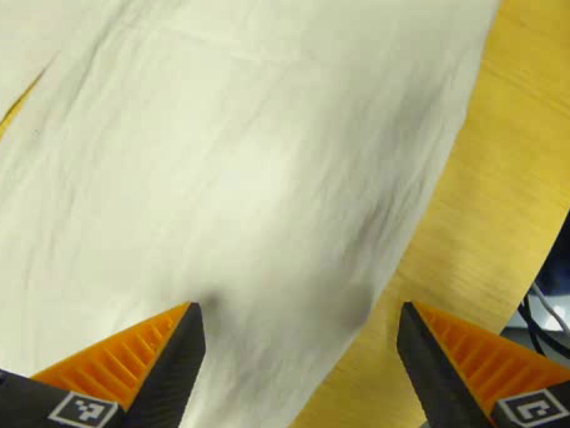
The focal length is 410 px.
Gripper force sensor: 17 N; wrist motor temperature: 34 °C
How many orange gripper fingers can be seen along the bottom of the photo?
There are two orange gripper fingers.
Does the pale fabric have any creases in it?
Yes, it does.
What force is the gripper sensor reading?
17 N
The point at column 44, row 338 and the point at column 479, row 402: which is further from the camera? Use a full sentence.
Between the point at column 44, row 338 and the point at column 479, row 402, the object deeper in the scene is the point at column 44, row 338.
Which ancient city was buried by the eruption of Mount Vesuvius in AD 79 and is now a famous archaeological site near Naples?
The city was Pompeii.
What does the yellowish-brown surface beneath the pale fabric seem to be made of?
It seems to be made of wood.
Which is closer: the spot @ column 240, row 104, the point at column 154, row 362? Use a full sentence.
Of the spot @ column 240, row 104 and the point at column 154, row 362, nearest the camera position is the point at column 154, row 362.
